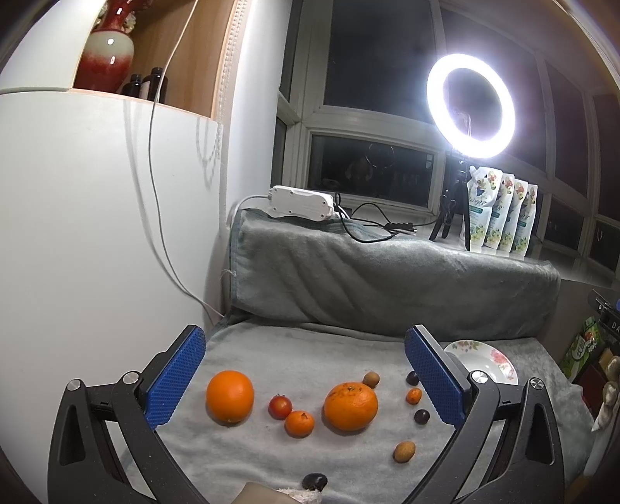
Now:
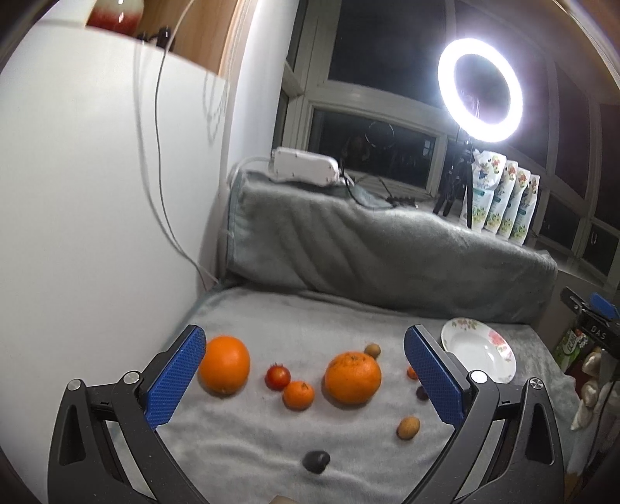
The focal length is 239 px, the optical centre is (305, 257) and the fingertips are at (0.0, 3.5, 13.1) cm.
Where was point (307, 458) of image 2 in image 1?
[306, 480]
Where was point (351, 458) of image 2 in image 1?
[348, 480]
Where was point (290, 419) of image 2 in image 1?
[292, 445]
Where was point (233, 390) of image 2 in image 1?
[238, 420]
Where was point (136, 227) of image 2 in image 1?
[139, 270]
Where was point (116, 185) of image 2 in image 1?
[119, 237]
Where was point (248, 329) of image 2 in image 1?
[253, 363]
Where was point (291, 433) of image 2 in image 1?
[293, 458]
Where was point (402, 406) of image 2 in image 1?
[400, 431]
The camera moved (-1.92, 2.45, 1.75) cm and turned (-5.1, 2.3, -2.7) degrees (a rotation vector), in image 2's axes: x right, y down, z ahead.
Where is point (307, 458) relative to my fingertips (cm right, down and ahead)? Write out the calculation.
Match in image 1: (306, 480)
Lens distortion: too large to triangulate
Depth ≈ 17.6 cm
Right of the camera ≈ 0.2 cm
Down from the camera ≈ 20.2 cm
Offset = (right, down, depth) − fingertips = (0.2, 20.2, 17.6) − (0.0, 3.5, 13.1) = (0.2, 16.7, 4.5) cm
Between the fingers? no
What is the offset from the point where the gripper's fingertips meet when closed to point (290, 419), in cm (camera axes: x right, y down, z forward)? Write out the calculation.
Match in image 1: (292, 445)
Lens distortion: too large to triangulate
Depth ≈ 23.0 cm
Right of the camera ≈ -1.7 cm
Down from the camera ≈ 18.7 cm
Offset = (right, down, depth) − fingertips = (-1.7, 18.7, 23.0) − (0.0, 3.5, 13.1) = (-1.7, 15.2, 9.9) cm
Between the fingers? no
